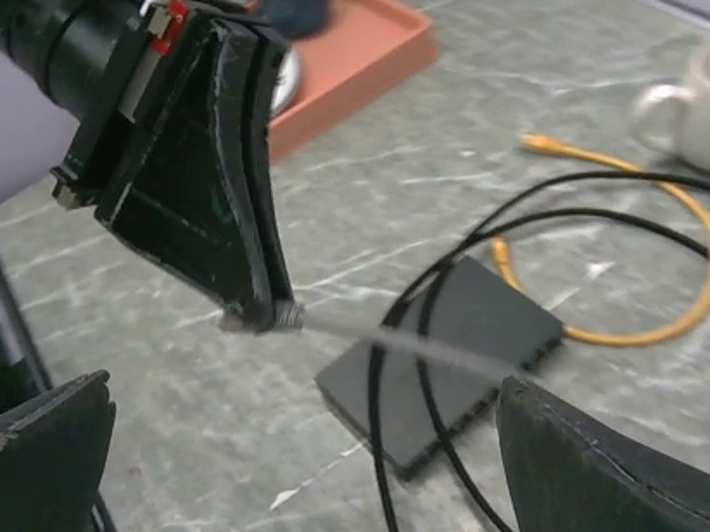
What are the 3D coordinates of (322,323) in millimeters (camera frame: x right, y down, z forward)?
(-27, 47, 548)

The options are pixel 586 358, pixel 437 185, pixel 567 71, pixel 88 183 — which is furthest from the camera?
pixel 567 71

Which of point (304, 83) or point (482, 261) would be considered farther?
point (304, 83)

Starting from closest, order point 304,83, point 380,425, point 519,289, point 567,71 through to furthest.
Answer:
1. point 380,425
2. point 519,289
3. point 567,71
4. point 304,83

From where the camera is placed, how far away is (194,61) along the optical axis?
0.852ft

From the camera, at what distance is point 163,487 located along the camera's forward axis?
0.498 meters

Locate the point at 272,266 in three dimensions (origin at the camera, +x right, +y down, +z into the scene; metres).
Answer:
(-0.037, 0.001, 0.297)

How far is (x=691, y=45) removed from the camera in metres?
0.691

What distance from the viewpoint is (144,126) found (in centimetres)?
26.6

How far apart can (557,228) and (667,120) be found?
12.0cm

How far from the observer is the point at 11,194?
80.7 cm

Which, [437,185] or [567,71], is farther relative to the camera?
[567,71]

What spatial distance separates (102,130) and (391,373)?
0.291 m

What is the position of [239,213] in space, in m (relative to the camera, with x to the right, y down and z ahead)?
(-0.048, -0.022, 0.281)

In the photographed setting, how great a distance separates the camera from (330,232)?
2.061ft

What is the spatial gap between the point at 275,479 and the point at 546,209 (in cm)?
31.9

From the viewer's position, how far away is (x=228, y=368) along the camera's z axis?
1.823ft

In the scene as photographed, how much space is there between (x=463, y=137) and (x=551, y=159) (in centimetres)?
8.9

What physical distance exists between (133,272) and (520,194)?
1.202 feet

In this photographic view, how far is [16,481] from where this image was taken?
101 millimetres

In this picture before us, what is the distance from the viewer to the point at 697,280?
1.715 ft

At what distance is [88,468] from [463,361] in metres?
0.381

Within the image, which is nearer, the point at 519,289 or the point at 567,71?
the point at 519,289
